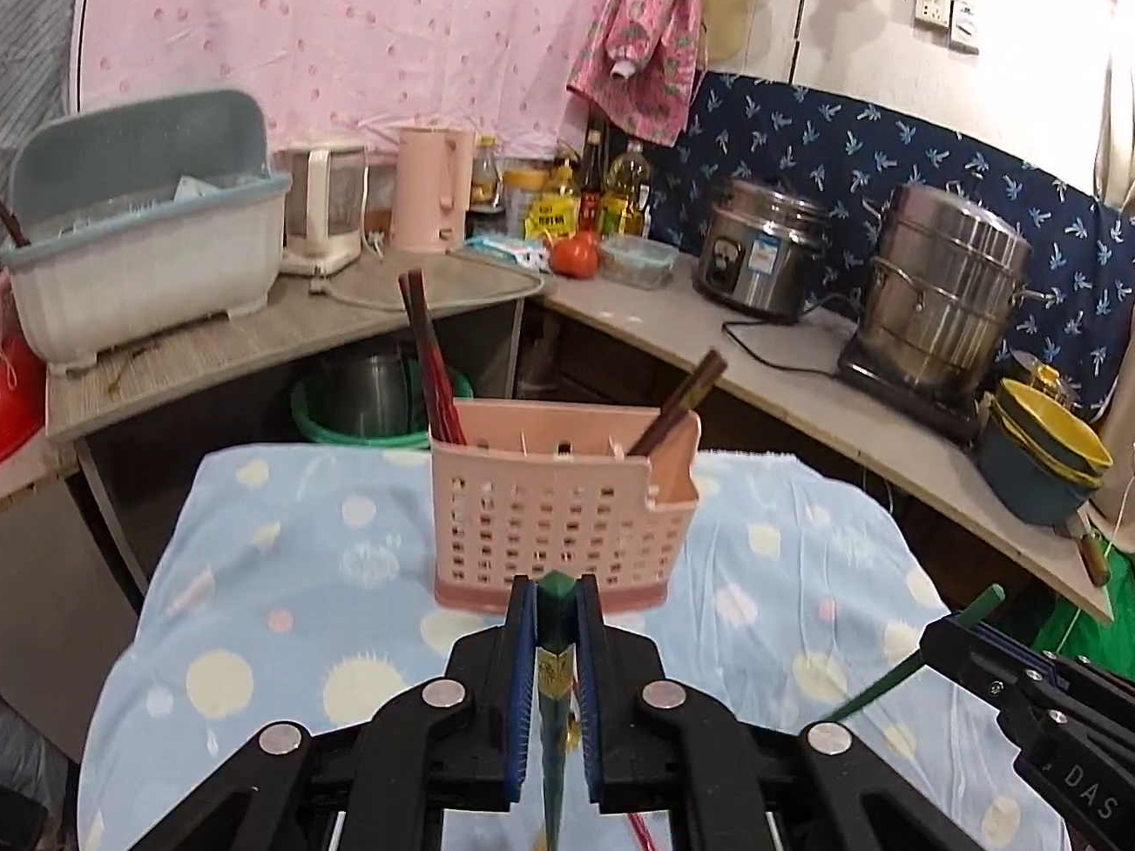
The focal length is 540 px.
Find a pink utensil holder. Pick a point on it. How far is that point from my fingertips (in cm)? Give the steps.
Where the fingertips would meet: pixel (553, 590), depth ≈ 13.1 cm
Pink utensil holder: pixel (557, 520), depth ≈ 34.9 cm
Ahead = object depth − fingertip depth = 34.9 − 13.1 = 21.8 cm
Right of the fingertips ≈ 0.3 cm
Down from the fingertips ≈ 1.1 cm
Total distance = √(ahead² + right² + down²) = √(21.8² + 0.3² + 1.1²) = 21.8 cm
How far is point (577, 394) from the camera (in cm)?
110.2
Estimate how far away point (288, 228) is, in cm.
78.6
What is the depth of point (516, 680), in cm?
8.8
